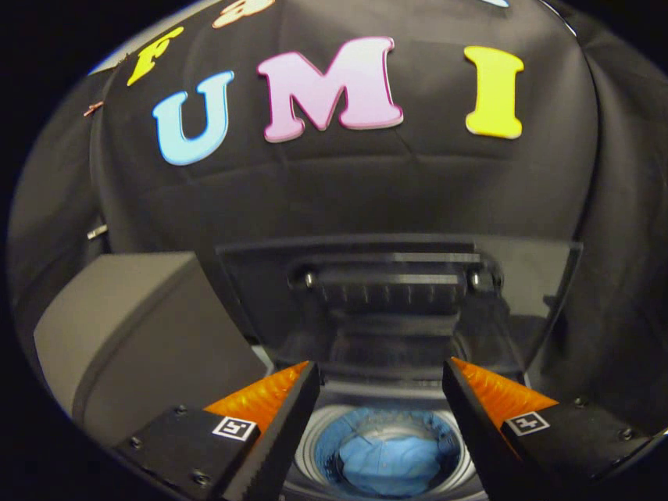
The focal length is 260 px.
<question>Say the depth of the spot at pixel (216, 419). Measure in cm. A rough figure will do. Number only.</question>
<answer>7</answer>
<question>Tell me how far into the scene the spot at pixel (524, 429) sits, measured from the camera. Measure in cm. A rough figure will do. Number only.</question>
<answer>4</answer>
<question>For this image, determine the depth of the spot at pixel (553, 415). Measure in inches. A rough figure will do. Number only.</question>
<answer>2</answer>
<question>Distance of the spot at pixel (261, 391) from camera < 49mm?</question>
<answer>Nope.</answer>
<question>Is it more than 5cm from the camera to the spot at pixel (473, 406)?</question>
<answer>Yep.</answer>
